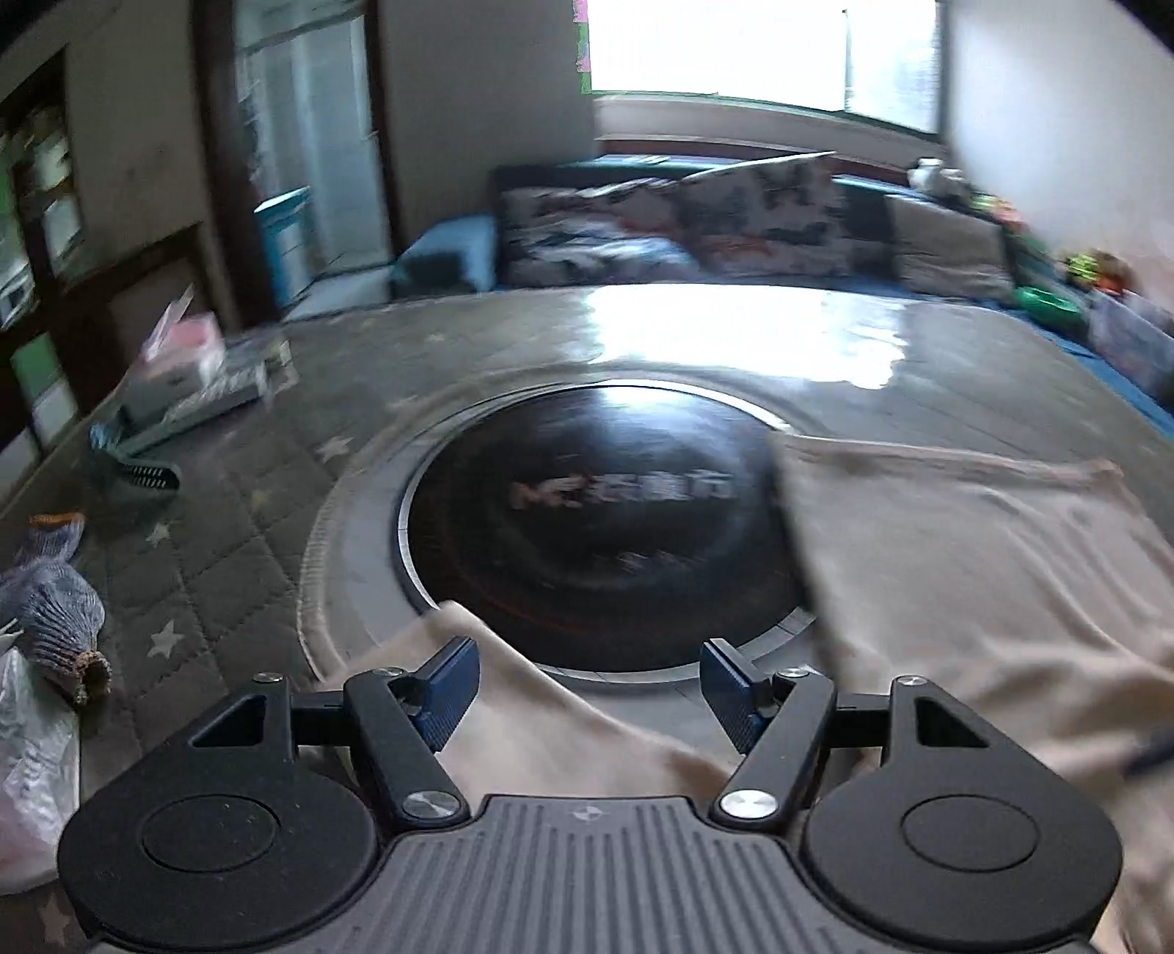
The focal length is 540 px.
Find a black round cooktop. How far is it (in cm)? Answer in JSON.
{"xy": [609, 525], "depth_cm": 25.4}
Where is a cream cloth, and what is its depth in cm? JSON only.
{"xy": [1021, 584], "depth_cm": 19.9}
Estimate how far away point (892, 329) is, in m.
0.45
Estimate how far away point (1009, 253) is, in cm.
164.8
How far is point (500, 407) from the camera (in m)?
0.34
